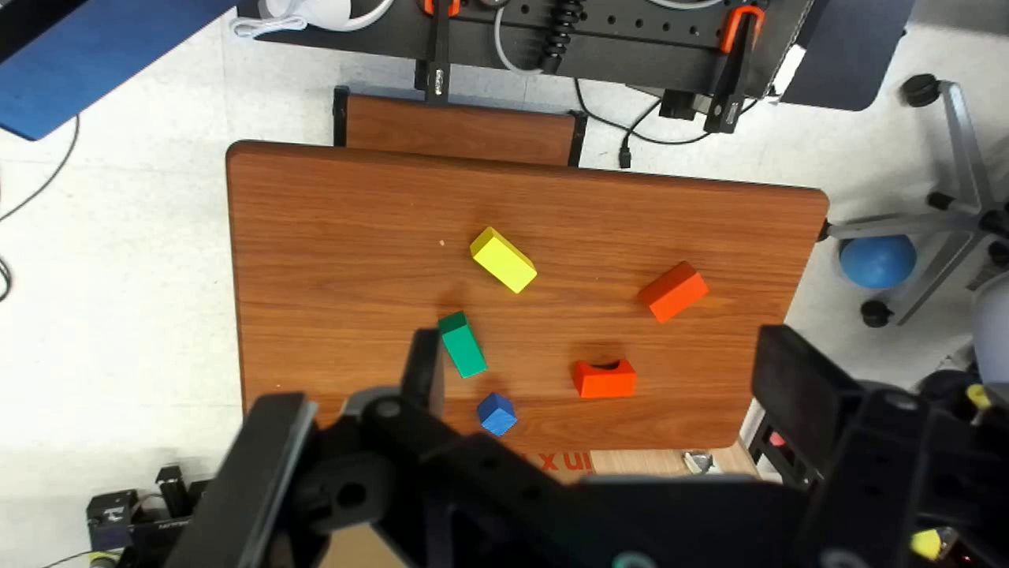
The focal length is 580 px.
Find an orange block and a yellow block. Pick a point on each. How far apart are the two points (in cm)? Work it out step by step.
Orange block: pixel (675, 291), depth: about 61.3 cm
Yellow block: pixel (506, 263), depth: about 56.0 cm
Offset in the image plane: about 18.1 cm
Depth offset = 61.3 - 56.0 = 5.3 cm
Total distance = sqrt(offset in the image plane^2 + depth offset^2) = sqrt(18.1^2 + 5.3^2) = 18.9 cm
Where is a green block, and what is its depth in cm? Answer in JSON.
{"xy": [464, 347], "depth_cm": 56.8}
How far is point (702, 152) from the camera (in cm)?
145.1
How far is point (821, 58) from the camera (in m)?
0.594
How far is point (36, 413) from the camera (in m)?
1.391
